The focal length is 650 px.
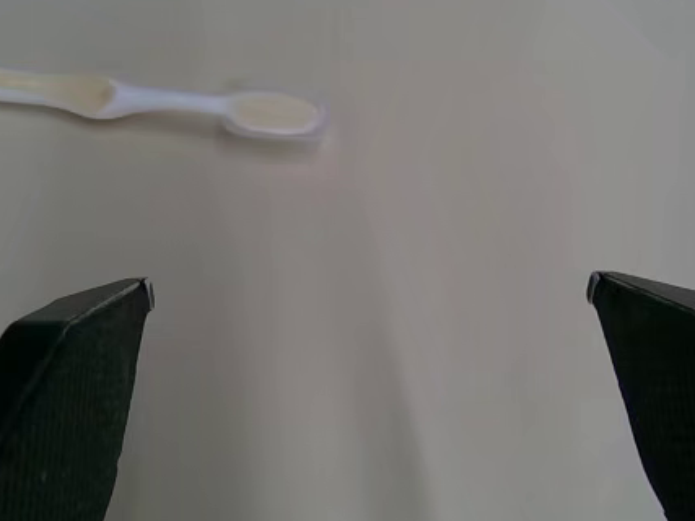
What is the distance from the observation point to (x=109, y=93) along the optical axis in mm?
206

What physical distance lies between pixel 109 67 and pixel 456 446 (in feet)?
0.56

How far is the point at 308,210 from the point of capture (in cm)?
21.4

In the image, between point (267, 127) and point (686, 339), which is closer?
point (686, 339)

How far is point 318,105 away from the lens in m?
0.23

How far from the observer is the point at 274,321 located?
19.8cm

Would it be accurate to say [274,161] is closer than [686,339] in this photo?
No

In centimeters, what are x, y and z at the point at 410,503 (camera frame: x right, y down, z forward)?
(1.8, 6.8, 18.1)

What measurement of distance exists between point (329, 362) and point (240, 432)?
33mm

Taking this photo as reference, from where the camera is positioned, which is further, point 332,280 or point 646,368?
point 332,280

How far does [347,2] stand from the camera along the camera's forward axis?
0.830 feet

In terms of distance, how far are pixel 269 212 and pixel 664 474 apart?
0.15 meters

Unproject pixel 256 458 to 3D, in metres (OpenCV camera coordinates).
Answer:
(-0.026, 0.055, 0.181)

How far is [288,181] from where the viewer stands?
8.52 inches

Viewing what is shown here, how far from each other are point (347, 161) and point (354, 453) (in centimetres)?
9.7

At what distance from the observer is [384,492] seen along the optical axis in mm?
182

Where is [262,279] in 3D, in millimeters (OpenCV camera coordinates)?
(-27, 6, 203)

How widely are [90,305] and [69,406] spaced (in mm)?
15

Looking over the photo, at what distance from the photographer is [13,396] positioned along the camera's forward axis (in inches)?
2.47

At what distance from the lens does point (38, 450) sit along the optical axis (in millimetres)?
64

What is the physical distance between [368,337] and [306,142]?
0.07m
